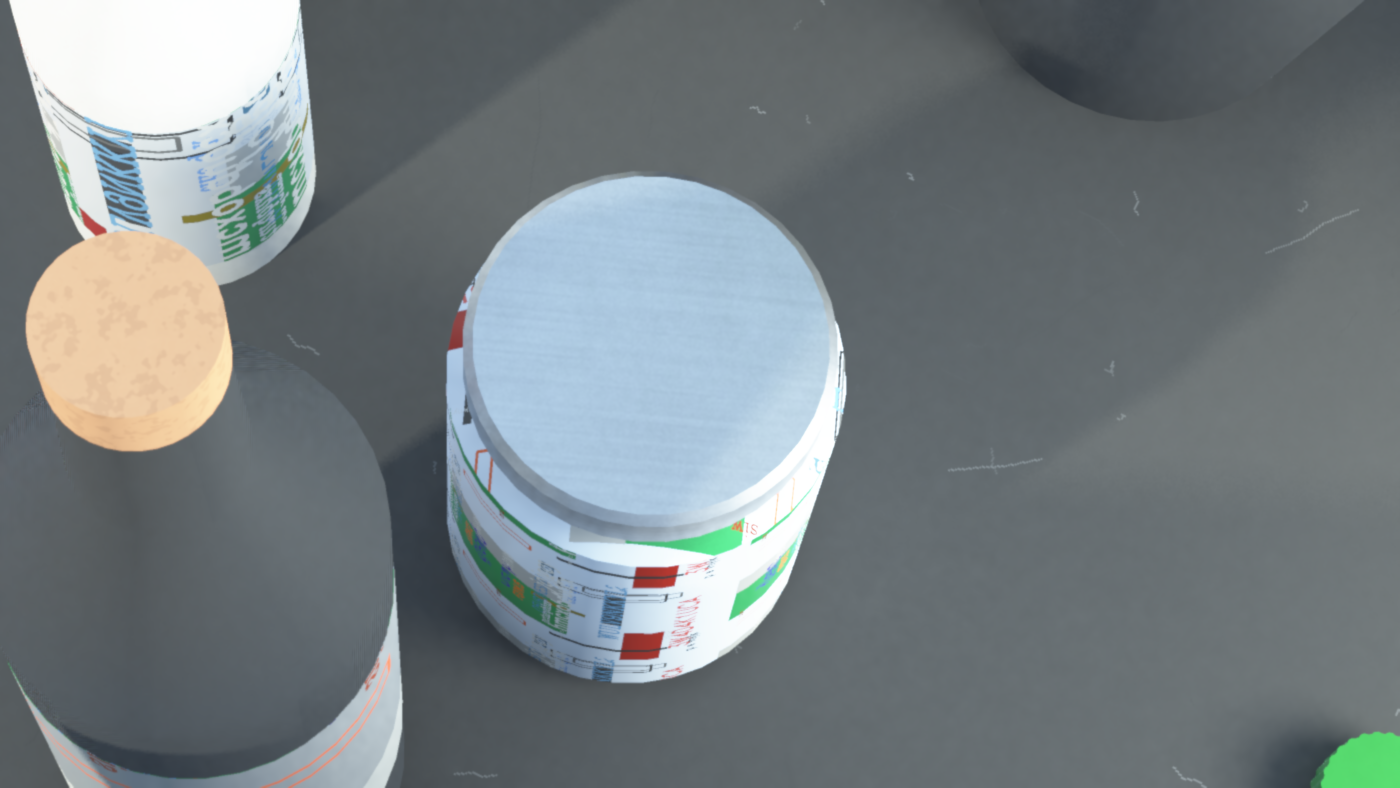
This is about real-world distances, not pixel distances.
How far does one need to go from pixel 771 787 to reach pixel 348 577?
218mm

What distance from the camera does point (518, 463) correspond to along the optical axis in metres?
0.718

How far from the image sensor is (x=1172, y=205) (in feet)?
2.895

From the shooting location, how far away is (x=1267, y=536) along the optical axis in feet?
2.812

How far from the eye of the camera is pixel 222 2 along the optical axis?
2.427 feet

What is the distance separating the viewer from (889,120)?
885 mm

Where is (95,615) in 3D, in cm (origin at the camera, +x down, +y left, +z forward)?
(3.8, 10.4, 61.3)

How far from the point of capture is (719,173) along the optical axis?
87.7 cm

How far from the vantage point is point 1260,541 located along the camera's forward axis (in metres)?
0.857

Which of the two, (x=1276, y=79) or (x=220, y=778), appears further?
(x=1276, y=79)

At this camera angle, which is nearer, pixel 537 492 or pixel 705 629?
pixel 537 492

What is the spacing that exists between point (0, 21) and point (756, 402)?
25.7 centimetres

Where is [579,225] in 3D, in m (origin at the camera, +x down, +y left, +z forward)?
(-0.035, 0.025, 0.734)

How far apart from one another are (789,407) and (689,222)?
4.5 cm

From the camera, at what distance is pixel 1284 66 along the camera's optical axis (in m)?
0.878

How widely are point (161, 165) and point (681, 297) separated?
12.9cm

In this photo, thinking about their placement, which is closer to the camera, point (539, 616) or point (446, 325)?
point (539, 616)
